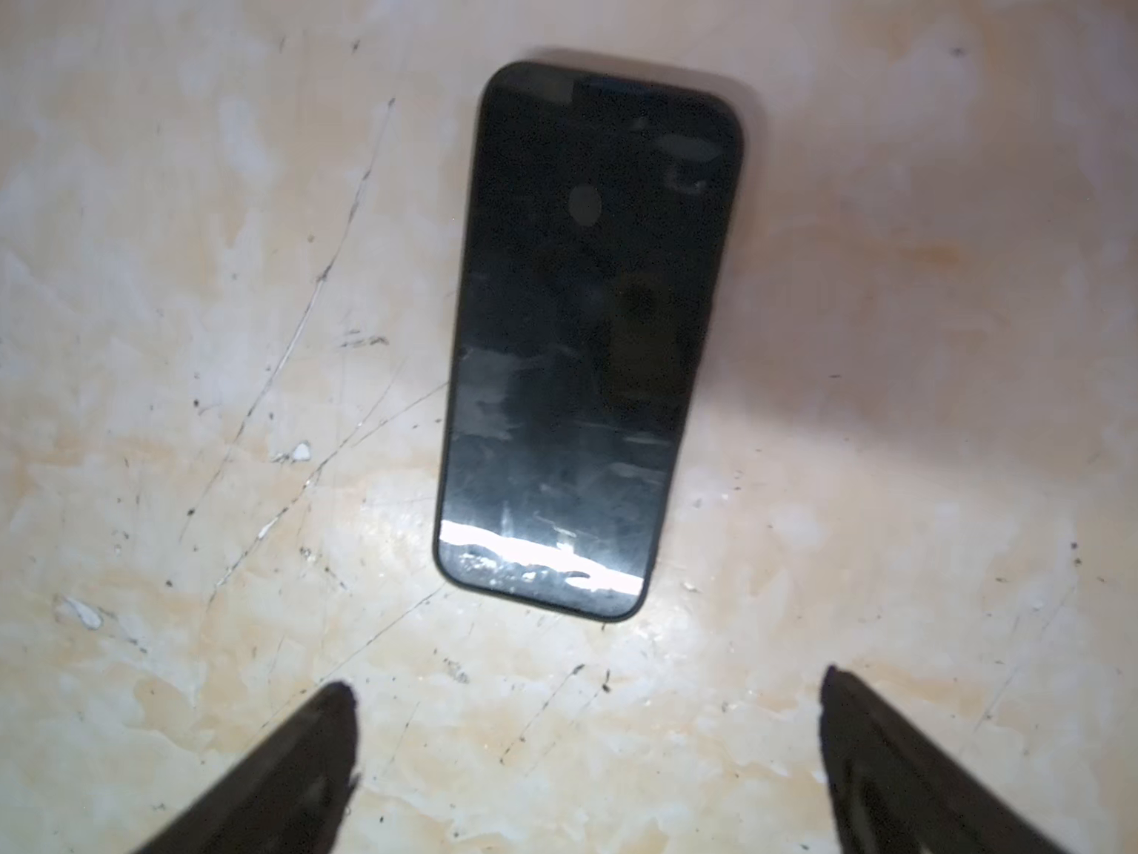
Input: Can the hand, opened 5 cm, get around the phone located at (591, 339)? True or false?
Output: false
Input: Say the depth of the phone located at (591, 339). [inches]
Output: 5.9 in
